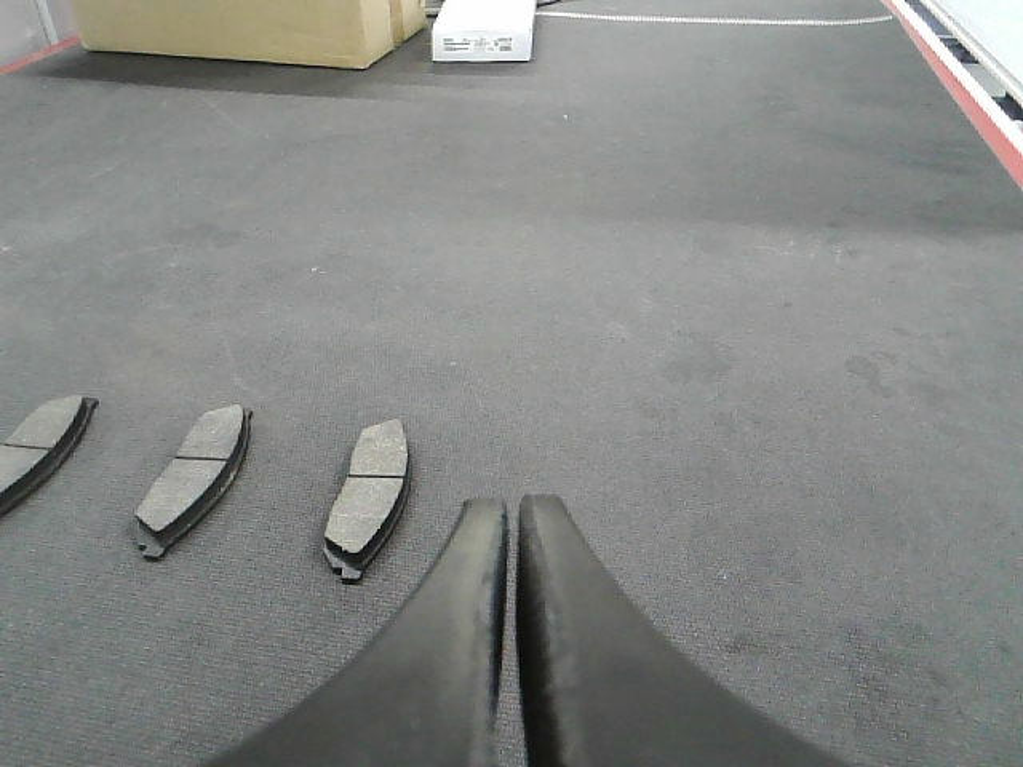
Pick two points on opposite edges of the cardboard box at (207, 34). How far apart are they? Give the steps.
Real size ≈ 48.2 cm
Edge pixels: (80, 34), (413, 34)
Size in the image = 413 - 80 = 333 px
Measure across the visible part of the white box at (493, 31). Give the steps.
Real size ≈ 13.9 cm
Edge pixels: (432, 31), (533, 31)
Size in the image = 533 - 432 = 101 px
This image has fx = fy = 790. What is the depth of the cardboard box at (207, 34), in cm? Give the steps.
Distance = focal length · real size / size in the image = 790 · 48.2 / 333 = 114.3 cm
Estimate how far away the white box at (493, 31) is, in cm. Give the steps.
Distance = focal length · real size / size in the image = 790 · 13.9 / 101 = 108.7 cm
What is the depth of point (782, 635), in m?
0.37
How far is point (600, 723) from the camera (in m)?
0.07
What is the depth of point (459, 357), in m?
0.55
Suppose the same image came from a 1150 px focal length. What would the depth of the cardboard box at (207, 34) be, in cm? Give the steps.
Distance = focal length · real size / size in the image = 1150 · 48.2 / 333 = 166.5 cm
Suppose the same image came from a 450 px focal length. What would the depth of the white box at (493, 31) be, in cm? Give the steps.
Distance = focal length · real size / size in the image = 450 · 13.9 / 101 = 61.9 cm
